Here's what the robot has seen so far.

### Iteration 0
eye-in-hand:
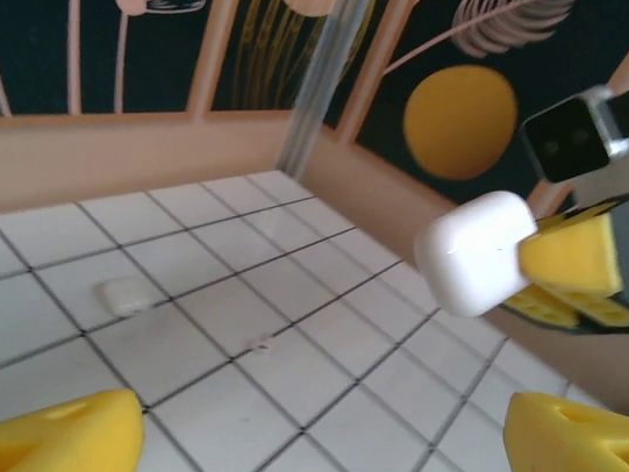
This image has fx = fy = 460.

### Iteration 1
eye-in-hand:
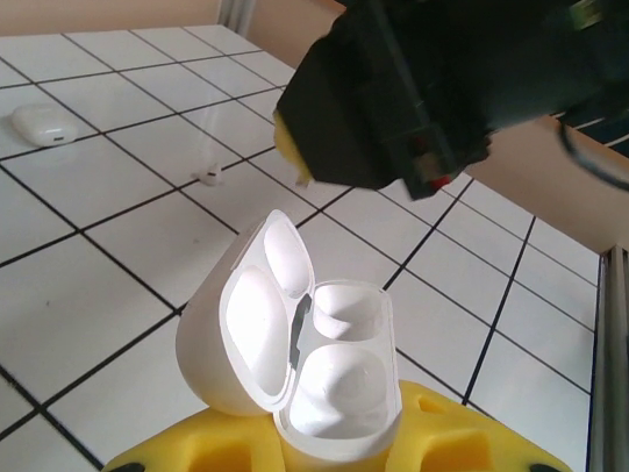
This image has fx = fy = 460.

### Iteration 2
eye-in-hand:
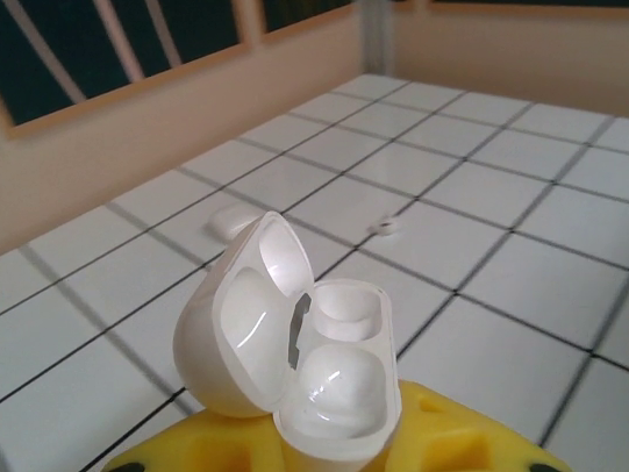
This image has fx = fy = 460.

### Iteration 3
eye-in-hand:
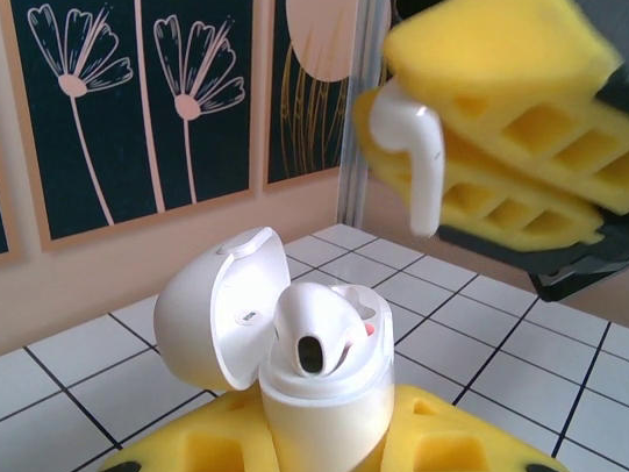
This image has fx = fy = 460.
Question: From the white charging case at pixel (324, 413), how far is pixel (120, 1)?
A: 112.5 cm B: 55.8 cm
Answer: B: 55.8 cm

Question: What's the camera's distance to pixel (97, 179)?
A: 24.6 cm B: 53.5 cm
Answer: B: 53.5 cm

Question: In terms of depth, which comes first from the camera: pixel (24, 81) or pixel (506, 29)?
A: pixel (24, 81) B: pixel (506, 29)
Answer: B: pixel (506, 29)

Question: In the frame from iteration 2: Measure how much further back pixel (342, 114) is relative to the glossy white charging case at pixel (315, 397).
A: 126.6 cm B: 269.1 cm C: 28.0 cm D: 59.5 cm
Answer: D: 59.5 cm

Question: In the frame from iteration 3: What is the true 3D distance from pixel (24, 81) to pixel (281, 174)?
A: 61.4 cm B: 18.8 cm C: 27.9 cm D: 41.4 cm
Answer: D: 41.4 cm

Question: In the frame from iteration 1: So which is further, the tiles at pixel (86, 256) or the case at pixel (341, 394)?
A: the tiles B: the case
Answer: A: the tiles

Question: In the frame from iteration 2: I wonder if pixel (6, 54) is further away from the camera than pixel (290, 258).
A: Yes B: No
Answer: A: Yes

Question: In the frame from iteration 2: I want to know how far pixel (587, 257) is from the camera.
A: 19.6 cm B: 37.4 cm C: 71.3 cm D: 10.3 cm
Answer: B: 37.4 cm

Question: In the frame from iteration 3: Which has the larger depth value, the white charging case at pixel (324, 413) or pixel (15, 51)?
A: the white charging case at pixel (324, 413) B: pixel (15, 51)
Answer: B: pixel (15, 51)

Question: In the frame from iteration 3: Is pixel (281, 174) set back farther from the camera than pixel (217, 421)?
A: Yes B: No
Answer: A: Yes

